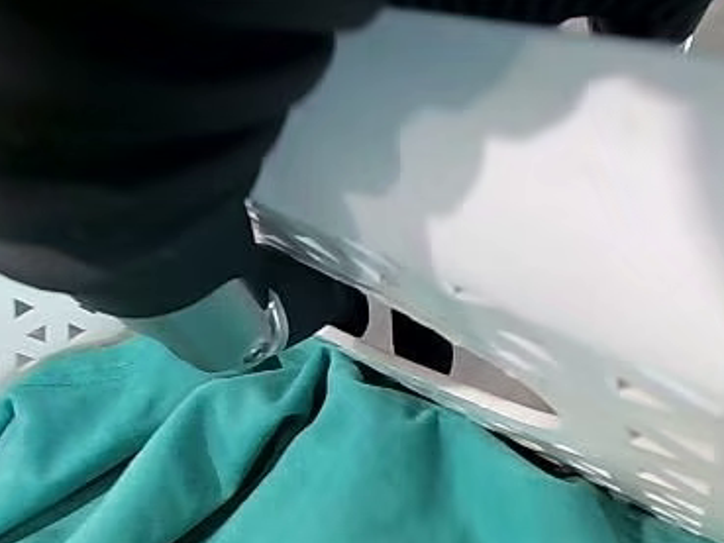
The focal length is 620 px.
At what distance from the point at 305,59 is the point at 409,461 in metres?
0.085

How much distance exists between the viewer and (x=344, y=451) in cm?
12.9

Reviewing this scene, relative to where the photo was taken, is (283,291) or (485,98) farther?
(283,291)

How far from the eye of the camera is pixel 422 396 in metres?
0.124

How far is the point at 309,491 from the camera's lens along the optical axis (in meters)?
0.129

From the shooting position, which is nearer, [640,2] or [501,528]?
[640,2]

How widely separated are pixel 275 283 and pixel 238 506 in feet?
0.224

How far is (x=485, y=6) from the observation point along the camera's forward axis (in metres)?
0.076

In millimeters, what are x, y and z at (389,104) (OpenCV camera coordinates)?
(3, -17, 68)

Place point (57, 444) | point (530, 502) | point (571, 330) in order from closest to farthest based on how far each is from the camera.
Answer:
point (571, 330)
point (530, 502)
point (57, 444)

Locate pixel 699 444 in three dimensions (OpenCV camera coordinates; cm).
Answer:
(3.7, 1.9, 6.3)

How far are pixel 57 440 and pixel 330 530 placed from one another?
0.082 metres

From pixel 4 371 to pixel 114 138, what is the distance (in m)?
0.158

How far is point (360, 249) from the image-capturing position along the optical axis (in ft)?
0.254

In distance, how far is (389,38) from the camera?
67mm

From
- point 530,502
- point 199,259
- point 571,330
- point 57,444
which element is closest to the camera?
point 571,330

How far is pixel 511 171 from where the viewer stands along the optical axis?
60 millimetres

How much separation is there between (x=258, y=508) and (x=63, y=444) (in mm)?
60

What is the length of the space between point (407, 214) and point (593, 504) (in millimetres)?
76

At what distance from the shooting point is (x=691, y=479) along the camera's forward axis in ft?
0.251

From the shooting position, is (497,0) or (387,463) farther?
(387,463)

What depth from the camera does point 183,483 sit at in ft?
0.474

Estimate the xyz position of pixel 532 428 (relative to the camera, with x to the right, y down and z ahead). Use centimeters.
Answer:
(2.9, 2.6, 9.9)
